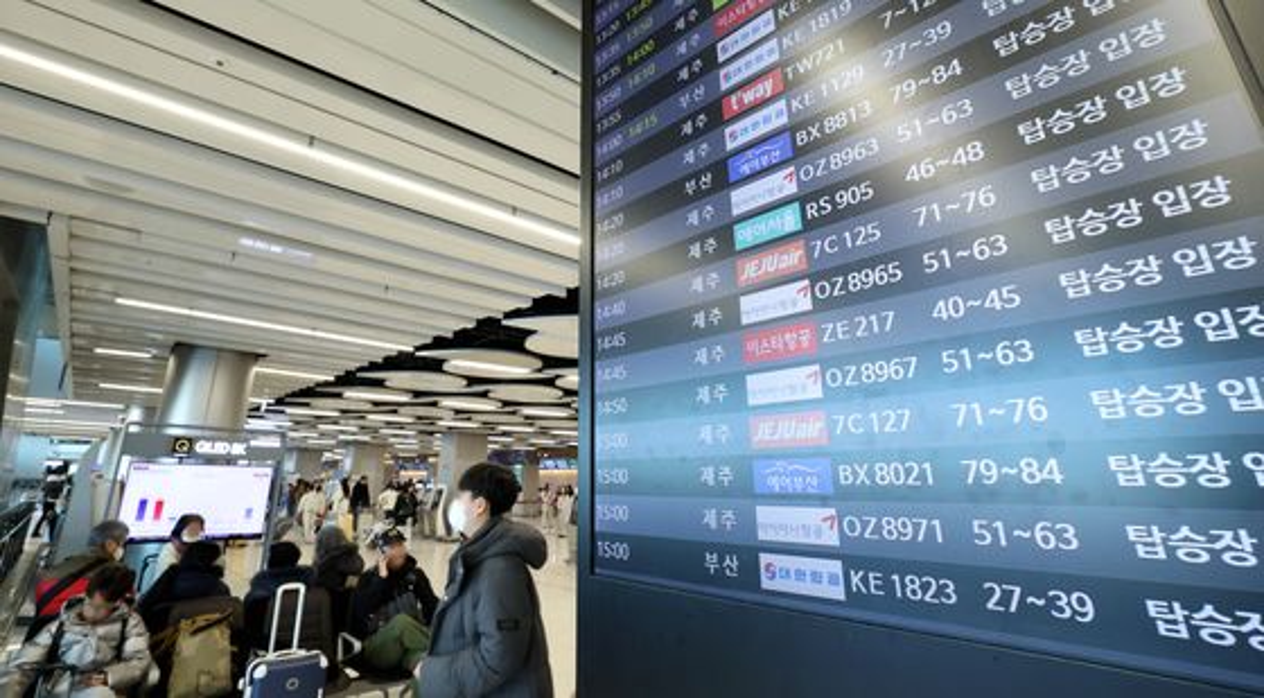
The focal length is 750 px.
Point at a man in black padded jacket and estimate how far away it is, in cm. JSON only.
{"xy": [393, 608], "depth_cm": 450.3}
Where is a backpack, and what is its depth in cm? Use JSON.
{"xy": [197, 656], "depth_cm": 359.4}
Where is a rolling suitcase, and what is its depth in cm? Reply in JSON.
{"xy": [287, 662], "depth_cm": 298.0}
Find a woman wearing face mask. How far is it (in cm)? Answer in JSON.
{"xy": [183, 583], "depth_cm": 399.0}
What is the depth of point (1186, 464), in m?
1.341
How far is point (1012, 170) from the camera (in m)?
1.530
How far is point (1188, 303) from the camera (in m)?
1.371
